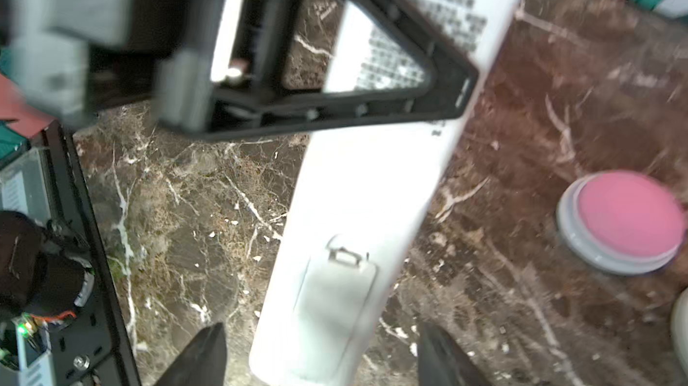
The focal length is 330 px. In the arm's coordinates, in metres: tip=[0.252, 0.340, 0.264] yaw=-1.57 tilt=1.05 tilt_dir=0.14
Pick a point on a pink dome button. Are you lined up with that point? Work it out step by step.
Pink dome button: pixel (619, 214)
Going straight down, the gripper lands at: (341, 354)
Error right in the image ≈ 0.217 m
Error up in the image ≈ 0.101 m
Image right, in the arm's axes = (cos(yaw), sin(yaw)) = (cos(-1.57), sin(-1.57)) = (0.001, -1.000)
Image up, in the arm's axes = (-sin(yaw), cos(yaw)) = (1.000, 0.001)
Move = error right * image right + error up * image up = 0.217 * (0.001, -1.000) + 0.101 * (1.000, 0.001) = (0.101, -0.217) m
Target = tip + move = (0.252, 0.340) + (0.101, -0.217) = (0.353, 0.123) m
Length of the move = sqrt(0.101^2 + (-0.217)^2) = 0.239 m
Lined up (within 0.02 m)? 0.239 >= 0.02, so no
